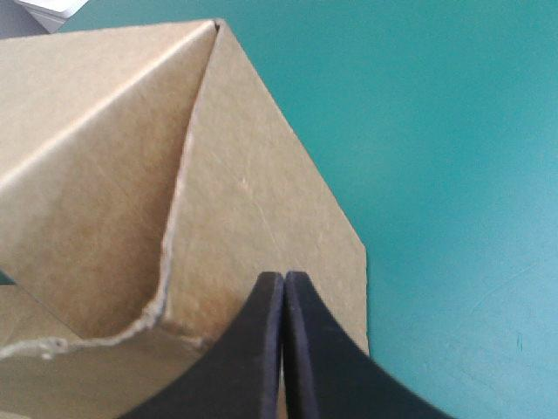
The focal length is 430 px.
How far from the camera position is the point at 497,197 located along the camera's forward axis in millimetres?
259

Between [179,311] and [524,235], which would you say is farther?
[524,235]

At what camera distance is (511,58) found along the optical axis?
30.4cm

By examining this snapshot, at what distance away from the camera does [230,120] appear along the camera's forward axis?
0.448ft

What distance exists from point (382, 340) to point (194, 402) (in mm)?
202

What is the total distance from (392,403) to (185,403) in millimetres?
30

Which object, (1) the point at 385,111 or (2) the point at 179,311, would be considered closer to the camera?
(2) the point at 179,311

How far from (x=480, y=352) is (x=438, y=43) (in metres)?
0.230

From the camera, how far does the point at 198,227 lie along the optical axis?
4.31 inches

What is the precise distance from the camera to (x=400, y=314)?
246 mm

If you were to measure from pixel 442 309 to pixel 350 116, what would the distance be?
16.1 cm

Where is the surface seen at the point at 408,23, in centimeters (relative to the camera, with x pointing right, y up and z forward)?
(10.9, 13.9, 36.3)

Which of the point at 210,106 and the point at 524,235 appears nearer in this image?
the point at 210,106

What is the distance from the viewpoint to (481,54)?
0.316 meters

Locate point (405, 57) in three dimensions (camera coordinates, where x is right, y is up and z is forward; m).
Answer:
(0.102, 0.105, 0.345)

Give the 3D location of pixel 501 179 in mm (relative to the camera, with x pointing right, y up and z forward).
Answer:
(136, 6, 263)

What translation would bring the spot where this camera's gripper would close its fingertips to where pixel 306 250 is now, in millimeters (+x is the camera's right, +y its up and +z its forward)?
(11, 7, 57)

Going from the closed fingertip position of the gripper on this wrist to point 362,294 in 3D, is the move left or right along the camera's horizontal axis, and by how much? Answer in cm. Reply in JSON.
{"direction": "right", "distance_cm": 4.8}

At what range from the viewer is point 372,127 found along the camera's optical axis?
324mm

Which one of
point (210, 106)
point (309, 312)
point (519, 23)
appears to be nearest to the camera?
point (309, 312)

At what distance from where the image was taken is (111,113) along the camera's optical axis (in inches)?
4.15

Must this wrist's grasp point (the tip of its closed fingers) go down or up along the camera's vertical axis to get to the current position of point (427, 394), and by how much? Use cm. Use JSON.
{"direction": "down", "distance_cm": 7.2}

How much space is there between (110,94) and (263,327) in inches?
2.62

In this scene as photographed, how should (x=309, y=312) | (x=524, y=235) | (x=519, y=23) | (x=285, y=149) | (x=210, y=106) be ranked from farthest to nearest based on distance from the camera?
1. (x=519, y=23)
2. (x=524, y=235)
3. (x=285, y=149)
4. (x=210, y=106)
5. (x=309, y=312)

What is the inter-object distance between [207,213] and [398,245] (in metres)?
0.182

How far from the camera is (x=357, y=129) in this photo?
32.9cm

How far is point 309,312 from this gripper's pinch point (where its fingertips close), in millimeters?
29
